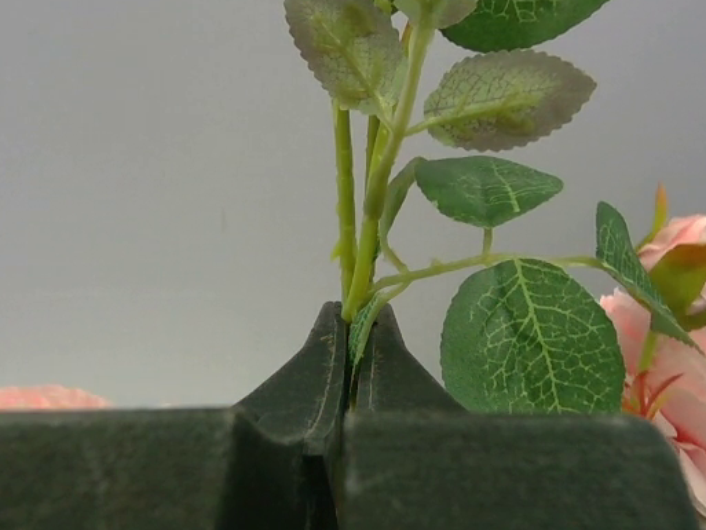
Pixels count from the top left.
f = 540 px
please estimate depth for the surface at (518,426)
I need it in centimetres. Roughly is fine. 3cm.
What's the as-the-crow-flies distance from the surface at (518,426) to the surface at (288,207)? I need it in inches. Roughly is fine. 20in.
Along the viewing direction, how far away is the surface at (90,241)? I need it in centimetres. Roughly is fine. 56cm.
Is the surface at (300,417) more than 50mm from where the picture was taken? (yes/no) Yes.
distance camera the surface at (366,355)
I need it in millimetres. 104mm.
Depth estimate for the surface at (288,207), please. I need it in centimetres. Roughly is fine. 53cm.
